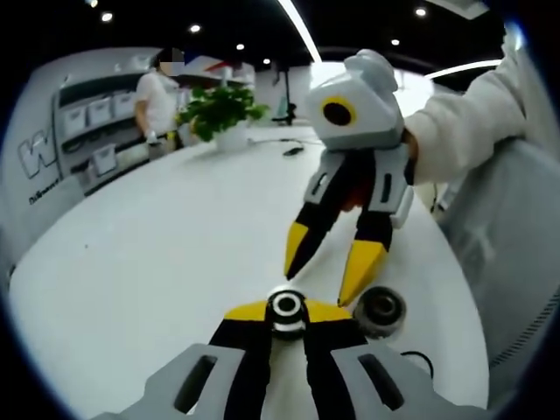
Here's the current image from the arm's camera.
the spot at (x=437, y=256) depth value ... 166 mm.
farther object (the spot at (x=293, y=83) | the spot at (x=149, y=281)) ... The spot at (x=293, y=83).
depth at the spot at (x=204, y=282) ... 165 mm.
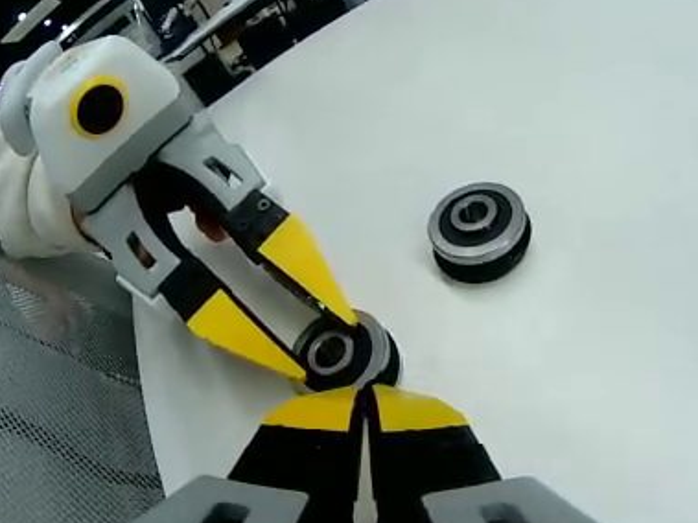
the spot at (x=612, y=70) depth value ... 192 mm.
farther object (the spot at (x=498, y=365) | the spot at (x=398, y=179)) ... The spot at (x=398, y=179).
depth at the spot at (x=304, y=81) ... 422 mm.
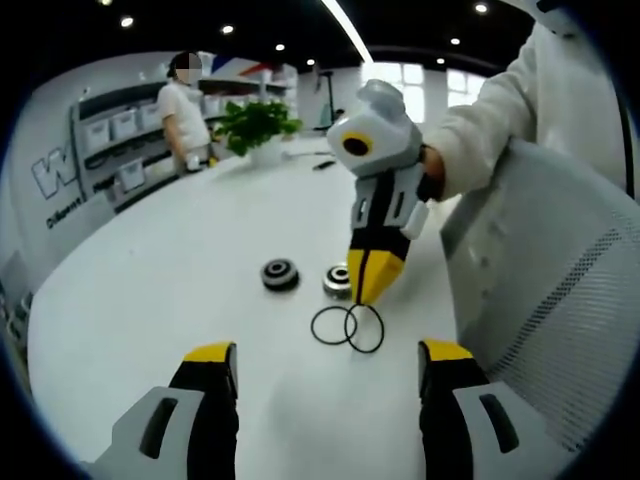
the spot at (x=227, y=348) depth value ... 92 mm.
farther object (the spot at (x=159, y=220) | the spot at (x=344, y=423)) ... The spot at (x=159, y=220).
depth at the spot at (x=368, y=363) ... 154 mm.
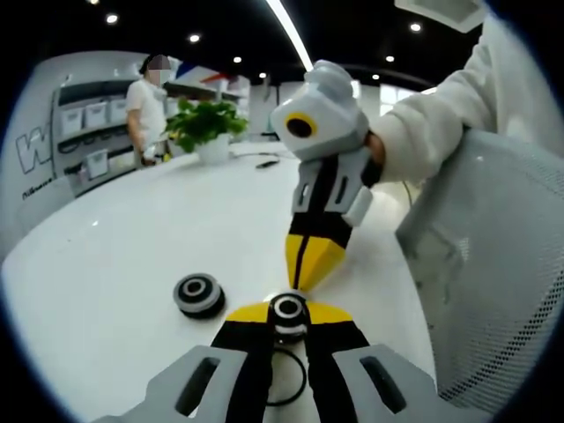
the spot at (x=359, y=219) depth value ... 138 mm.
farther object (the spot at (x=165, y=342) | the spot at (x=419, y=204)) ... The spot at (x=419, y=204).
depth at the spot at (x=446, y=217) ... 177 mm.
